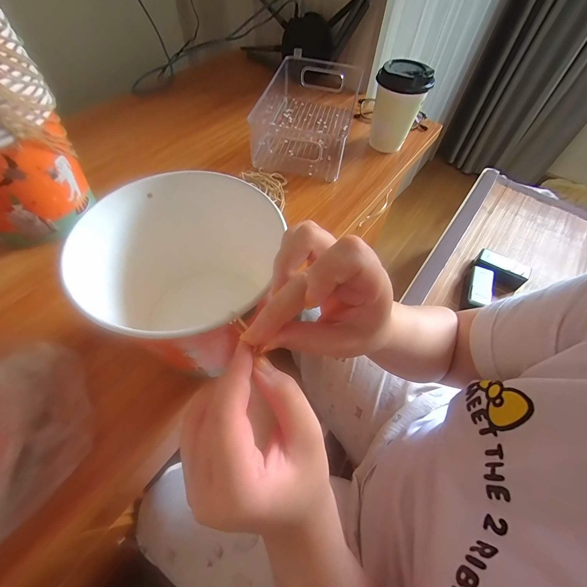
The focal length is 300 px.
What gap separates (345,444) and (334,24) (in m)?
0.816

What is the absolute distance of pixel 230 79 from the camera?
0.657m

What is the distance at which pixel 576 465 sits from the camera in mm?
207

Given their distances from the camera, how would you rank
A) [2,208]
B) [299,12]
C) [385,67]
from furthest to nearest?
[299,12] > [385,67] > [2,208]

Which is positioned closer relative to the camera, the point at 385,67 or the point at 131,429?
the point at 131,429

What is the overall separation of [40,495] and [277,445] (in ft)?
0.690

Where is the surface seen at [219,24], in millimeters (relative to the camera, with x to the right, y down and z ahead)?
(-190, -694, 770)

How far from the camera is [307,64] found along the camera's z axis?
580mm

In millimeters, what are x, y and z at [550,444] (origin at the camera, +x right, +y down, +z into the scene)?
(195, 115, 226)

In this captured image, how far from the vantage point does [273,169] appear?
49.1 cm

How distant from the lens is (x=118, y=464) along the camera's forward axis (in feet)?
0.886

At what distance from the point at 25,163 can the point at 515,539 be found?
1.799 ft

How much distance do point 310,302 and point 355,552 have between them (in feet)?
1.267

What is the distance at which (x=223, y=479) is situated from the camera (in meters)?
0.151

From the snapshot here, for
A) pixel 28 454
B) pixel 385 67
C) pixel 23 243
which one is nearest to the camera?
pixel 28 454

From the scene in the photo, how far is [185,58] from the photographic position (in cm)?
66.3

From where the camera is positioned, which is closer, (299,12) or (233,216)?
(233,216)

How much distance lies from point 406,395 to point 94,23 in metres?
1.039

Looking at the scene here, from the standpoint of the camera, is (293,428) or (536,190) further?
(536,190)

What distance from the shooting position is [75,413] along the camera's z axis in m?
0.270

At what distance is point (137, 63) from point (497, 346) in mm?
971

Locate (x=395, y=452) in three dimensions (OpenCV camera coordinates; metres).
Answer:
(0.140, 0.217, 0.408)

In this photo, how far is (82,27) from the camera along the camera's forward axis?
0.693m
